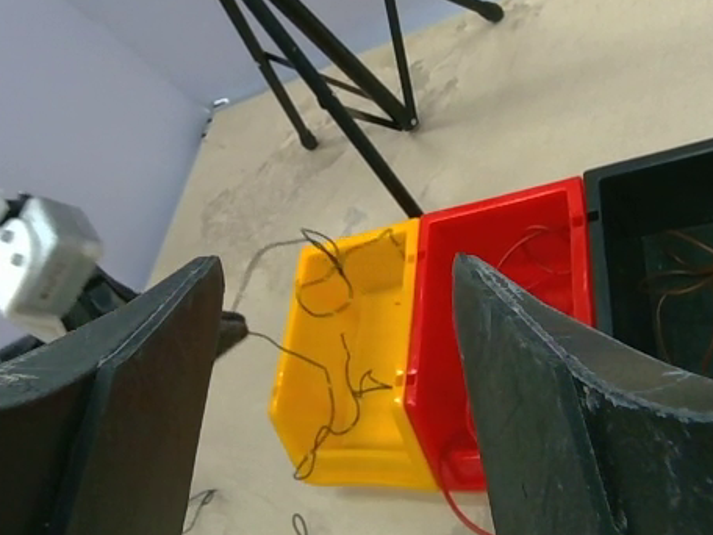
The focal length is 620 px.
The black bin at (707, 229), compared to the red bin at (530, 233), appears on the right side in the image.
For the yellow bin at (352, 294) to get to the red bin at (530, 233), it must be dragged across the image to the right.
